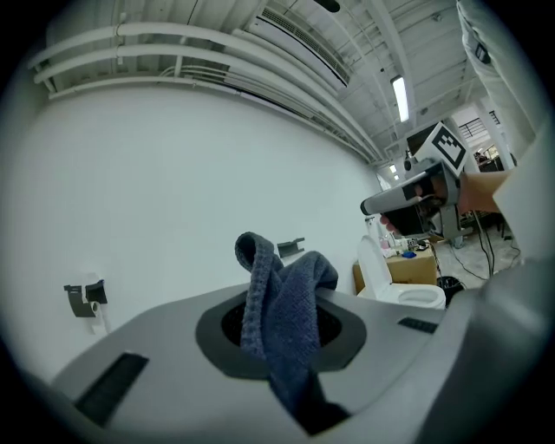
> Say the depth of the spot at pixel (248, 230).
~74.1 centimeters
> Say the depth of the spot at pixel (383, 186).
~392.2 centimeters
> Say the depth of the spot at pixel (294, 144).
~130.1 centimeters
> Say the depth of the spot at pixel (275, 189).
~95.0 centimeters
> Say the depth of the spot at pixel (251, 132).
~99.1 centimeters
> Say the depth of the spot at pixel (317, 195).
~124.5 centimeters
